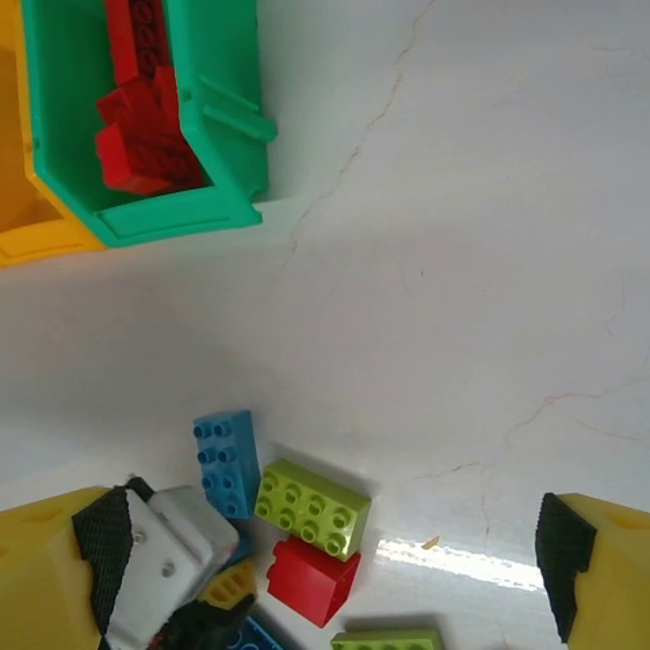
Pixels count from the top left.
**Question:** If this photo were placed immediately to the left of another photo, would the green container located at (213, 33) be closer to the join than to this photo's outer edge?
a: yes
b: no
**Answer:** b: no

**Question:** In an upside-down mirrored copy of this picture, flipped only top to bottom, which half holds the part of the green container located at (213, 33): right or left?
a: right
b: left
**Answer:** b: left

